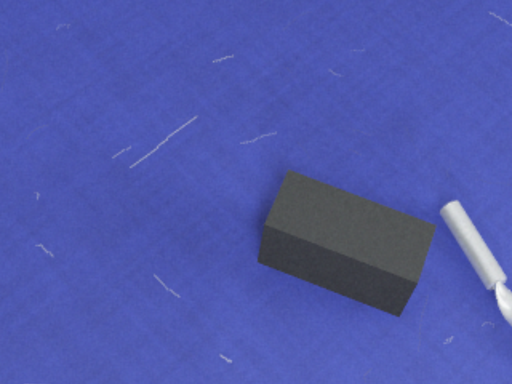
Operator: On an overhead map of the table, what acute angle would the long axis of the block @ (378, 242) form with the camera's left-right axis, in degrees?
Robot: 21
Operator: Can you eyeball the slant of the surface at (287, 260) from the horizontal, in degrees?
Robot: 90
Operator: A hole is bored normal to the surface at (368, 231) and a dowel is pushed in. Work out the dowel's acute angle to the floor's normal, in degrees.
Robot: 0
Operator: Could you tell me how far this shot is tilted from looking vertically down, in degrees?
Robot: 29
